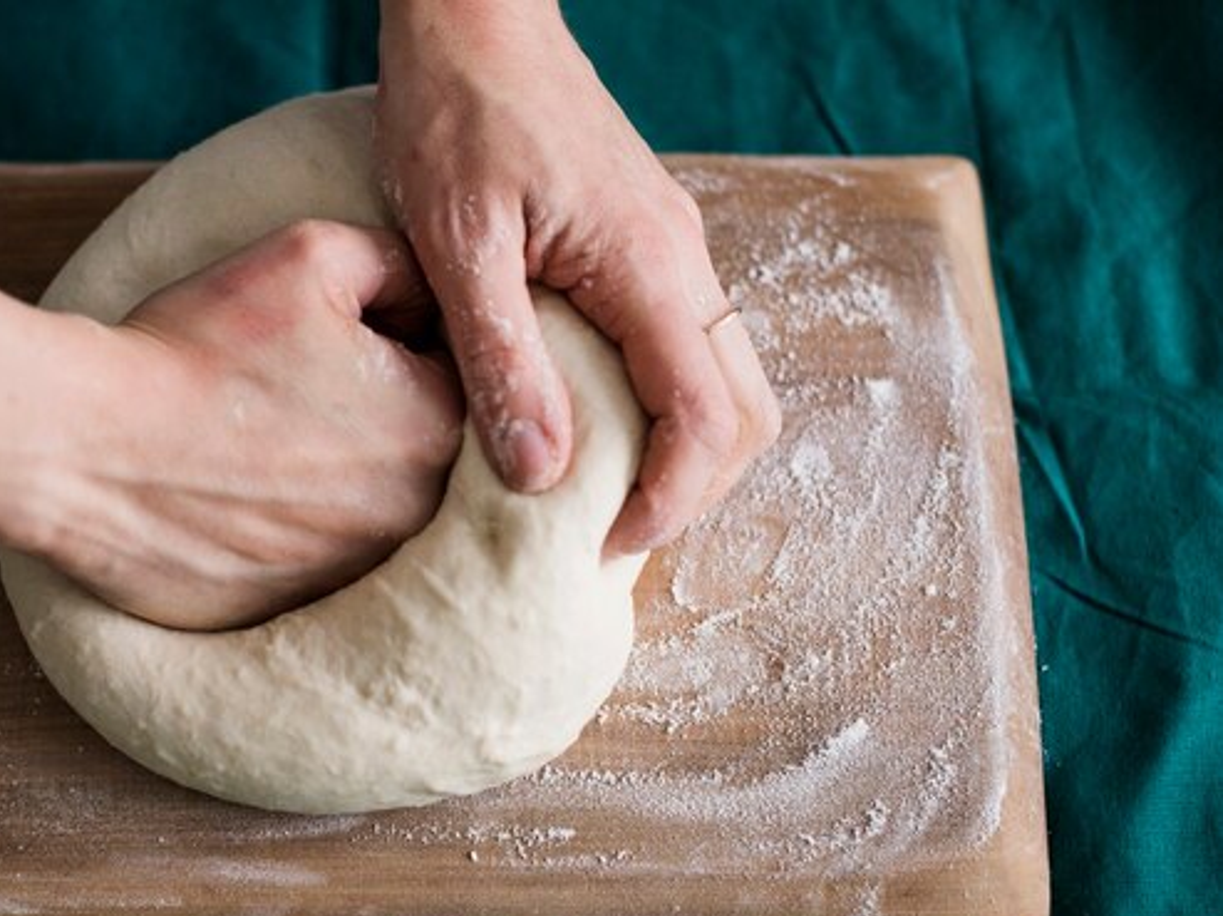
> Depth reading at the spot at pixel [187, 400] in inches?
Somewhere near 31.2 inches.
> Depth reading at the kneaded dough near [398, 631] in inches?
Somewhere near 32.1 inches.
> Depth reading at the spot at pixel [1065, 673] in inches?
Somewhere near 38.0 inches.
> Depth reading at the spot at pixel [1, 410] in inches?
Somewhere near 29.5 inches.
> Depth reading at the spot at pixel [1127, 651] in inches?
Somewhere near 38.1 inches.
